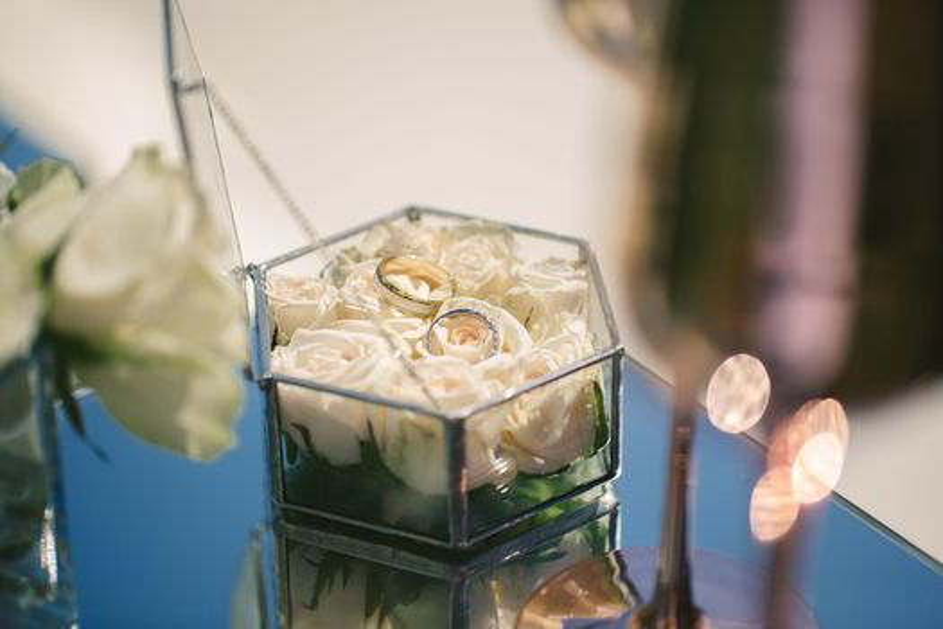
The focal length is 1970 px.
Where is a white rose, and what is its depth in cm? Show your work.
Location: (153, 308)
Edge pixels: (121, 171), (193, 455)
Size in pixels = √((193 − 121)² + (455 − 171)²) = 293 px
True size ≈ 5.9 cm
Distance = focal length × true size ÷ size in pixels = 1970 × 5.9 ÷ 293 = 39.7 cm
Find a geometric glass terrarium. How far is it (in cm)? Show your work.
Location: (437, 378)
Edge pixels: (261, 371), (620, 378)
Size in pixels = √((620 − 261)² + (378 − 371)²) = 359 px
True size ≈ 9.1 cm
Distance = focal length × true size ÷ size in pixels = 1970 × 9.1 ÷ 359 = 49.9 cm
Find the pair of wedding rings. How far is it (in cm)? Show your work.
Location: (430, 297)
Edge pixels: (379, 263), (500, 345)
Size in pixels = √((500 − 379)² + (345 − 263)²) = 146 px
True size ≈ 4.0 cm
Distance = focal length × true size ÷ size in pixels = 1970 × 4.0 ÷ 146 = 54.0 cm
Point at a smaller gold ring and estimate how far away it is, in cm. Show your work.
Location: (417, 274)
Edge pixels: (374, 274), (453, 293)
Size in pixels = √((453 − 374)² + (293 − 274)²) = 81 px
True size ≈ 2.2 cm
Distance = focal length × true size ÷ size in pixels = 1970 × 2.2 ÷ 81 = 53.5 cm
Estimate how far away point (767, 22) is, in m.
0.311
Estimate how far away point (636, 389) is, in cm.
61.0
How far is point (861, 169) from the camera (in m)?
0.317
